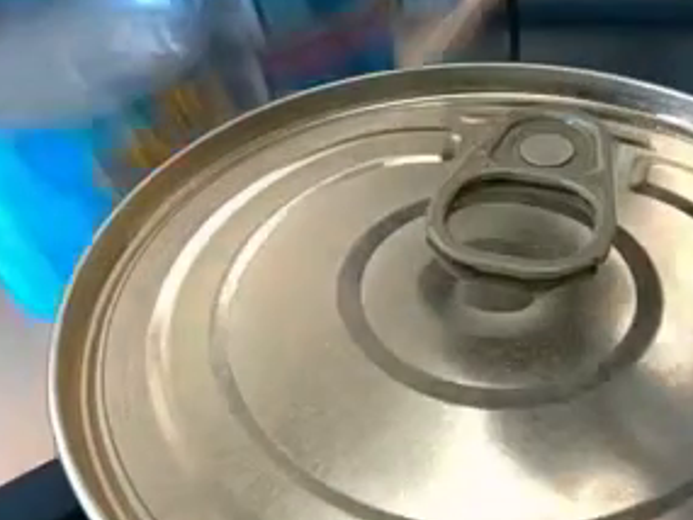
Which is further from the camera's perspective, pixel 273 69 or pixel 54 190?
pixel 273 69

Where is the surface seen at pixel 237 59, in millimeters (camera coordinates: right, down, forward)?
(-35, -64, 261)

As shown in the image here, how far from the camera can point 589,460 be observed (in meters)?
0.069

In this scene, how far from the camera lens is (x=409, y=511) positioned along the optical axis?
6.7 cm

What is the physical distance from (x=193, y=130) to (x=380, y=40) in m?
0.096

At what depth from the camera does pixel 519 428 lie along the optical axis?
0.234 ft

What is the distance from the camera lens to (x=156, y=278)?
88mm

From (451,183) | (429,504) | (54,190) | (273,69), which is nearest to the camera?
(429,504)

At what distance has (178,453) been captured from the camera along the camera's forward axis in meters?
0.074

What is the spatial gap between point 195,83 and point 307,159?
0.398ft

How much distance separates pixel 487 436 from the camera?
0.233 feet

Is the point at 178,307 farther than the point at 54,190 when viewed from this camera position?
No

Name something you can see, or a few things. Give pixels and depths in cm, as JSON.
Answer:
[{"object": "gold-lidded can", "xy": [514, 346], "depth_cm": 7.7}]

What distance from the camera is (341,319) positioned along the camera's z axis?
8.2cm

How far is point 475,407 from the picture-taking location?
0.073 metres

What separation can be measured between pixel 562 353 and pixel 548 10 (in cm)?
61.4

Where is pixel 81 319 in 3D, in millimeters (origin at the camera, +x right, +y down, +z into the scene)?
(-27, 6, 84)

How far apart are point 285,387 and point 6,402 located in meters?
0.155
